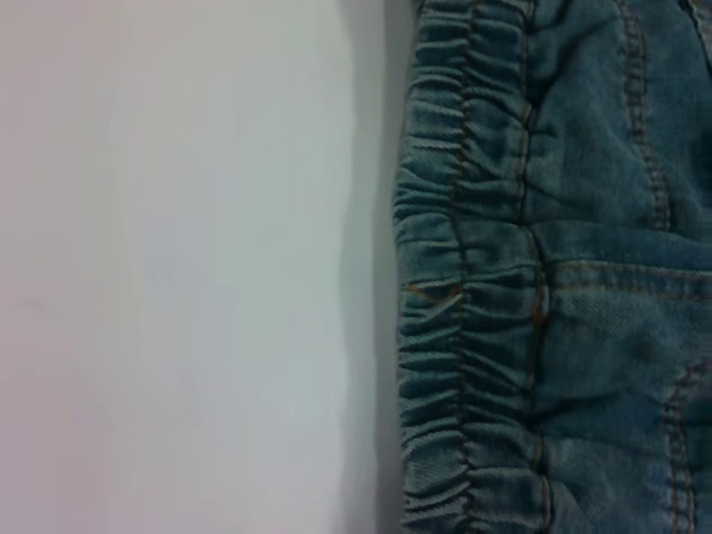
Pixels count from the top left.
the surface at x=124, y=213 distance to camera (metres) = 0.187
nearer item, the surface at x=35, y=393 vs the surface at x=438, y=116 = surface at x=35, y=393
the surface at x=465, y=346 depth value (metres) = 0.205
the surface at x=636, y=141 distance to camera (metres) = 0.246
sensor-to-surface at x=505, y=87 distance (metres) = 0.224
